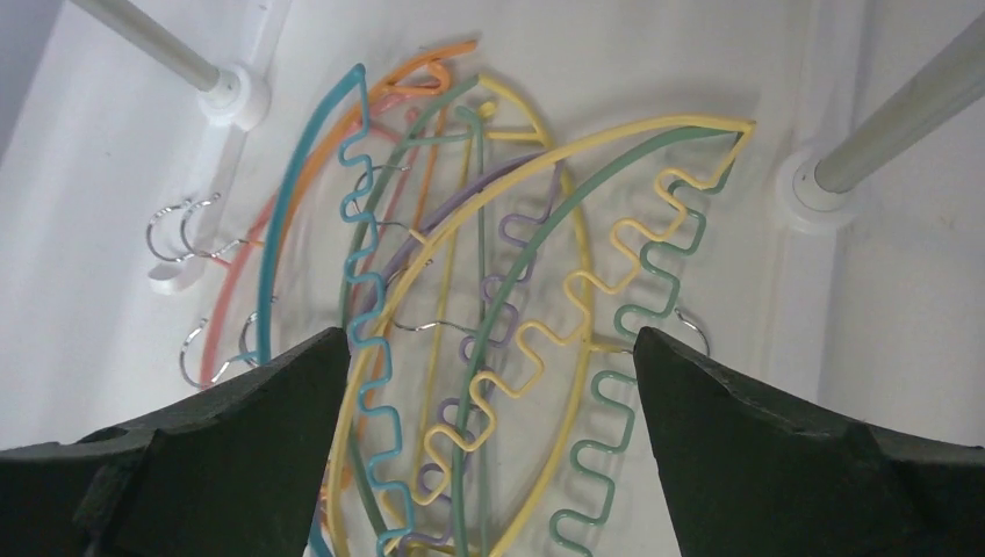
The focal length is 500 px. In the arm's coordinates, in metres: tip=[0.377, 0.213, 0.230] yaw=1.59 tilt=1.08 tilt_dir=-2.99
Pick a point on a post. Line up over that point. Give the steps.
Post: pixel (946, 86)
Where the gripper would land: (566, 352)
Gap right in the picture ≈ 0.175 m
Gap up in the picture ≈ 0.106 m
Picture right, in the arm's axes = (cos(yaw), sin(yaw)) = (cos(1.59), sin(1.59)) = (-0.019, 1.000)
Picture up, in the arm's axes = (-sin(yaw), cos(yaw)) = (-1.000, -0.019)
Move = gap right × picture right + gap up × picture up = 0.175 × (-0.019, 1.000) + 0.106 × (-1.000, -0.019) = (-0.109, 0.173) m
Goal = tip + move = (0.377, 0.213) + (-0.109, 0.173) = (0.268, 0.386) m
Length of the move = √((-0.109)² + 0.173²) = 0.204 m
Lined up already (within 0.02 m)? 0.204 ≥ 0.02, so no
